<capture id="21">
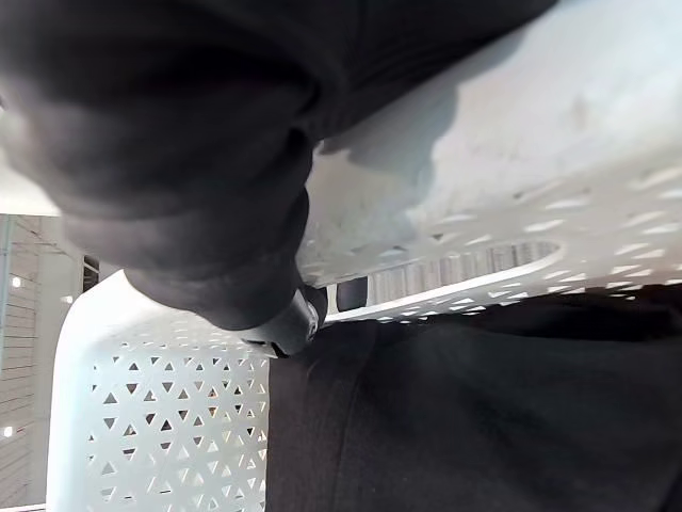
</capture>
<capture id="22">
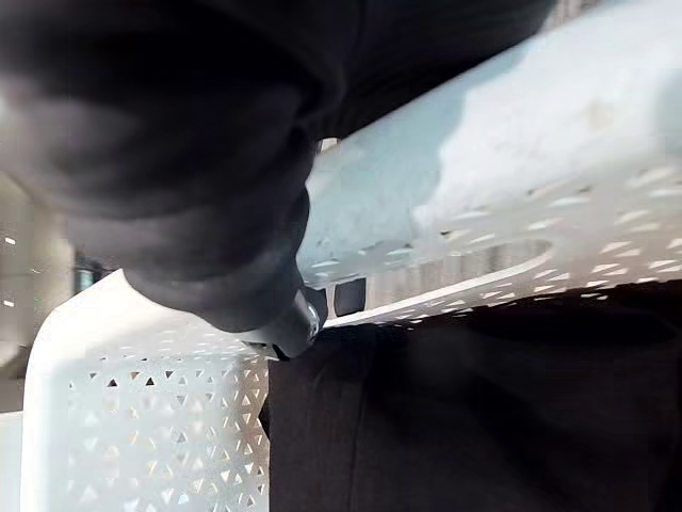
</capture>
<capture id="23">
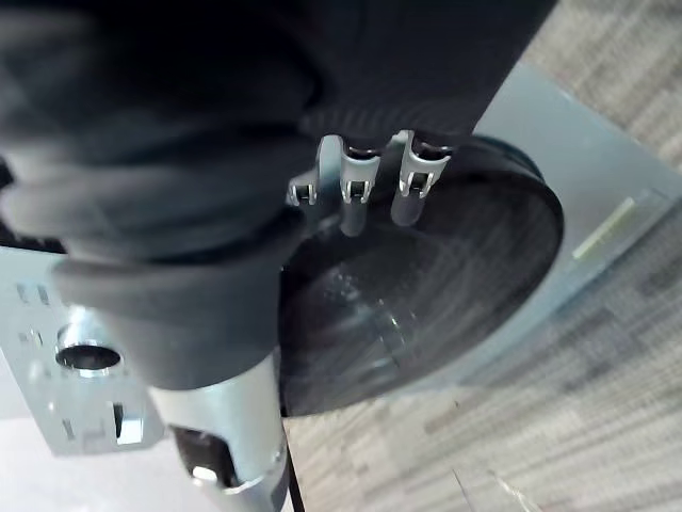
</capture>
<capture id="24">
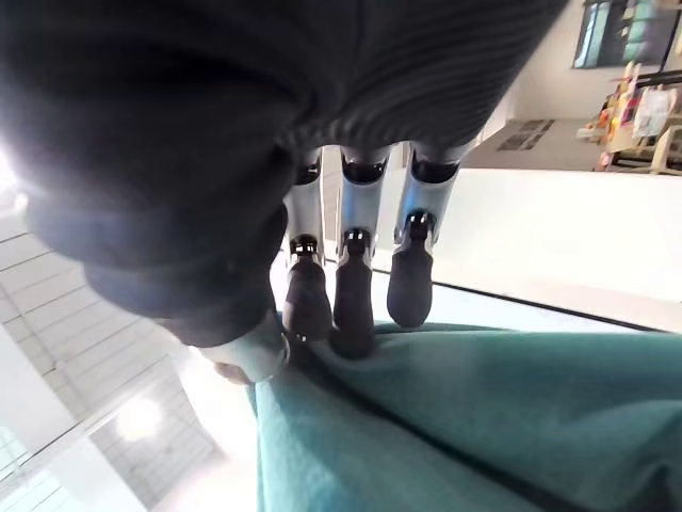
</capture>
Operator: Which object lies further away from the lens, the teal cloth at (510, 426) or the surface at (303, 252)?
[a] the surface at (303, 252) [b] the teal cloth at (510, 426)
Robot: a
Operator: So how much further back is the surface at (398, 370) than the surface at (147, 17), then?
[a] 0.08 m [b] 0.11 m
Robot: a
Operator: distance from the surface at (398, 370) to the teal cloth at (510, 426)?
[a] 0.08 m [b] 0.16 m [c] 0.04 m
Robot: c
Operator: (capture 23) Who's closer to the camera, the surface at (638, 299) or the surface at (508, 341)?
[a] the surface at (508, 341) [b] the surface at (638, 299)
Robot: b
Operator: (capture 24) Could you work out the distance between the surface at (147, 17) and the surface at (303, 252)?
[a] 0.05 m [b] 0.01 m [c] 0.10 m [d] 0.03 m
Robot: c
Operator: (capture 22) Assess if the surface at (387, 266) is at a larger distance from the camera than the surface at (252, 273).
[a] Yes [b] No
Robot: a
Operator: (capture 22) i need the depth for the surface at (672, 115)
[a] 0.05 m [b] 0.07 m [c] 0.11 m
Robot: a
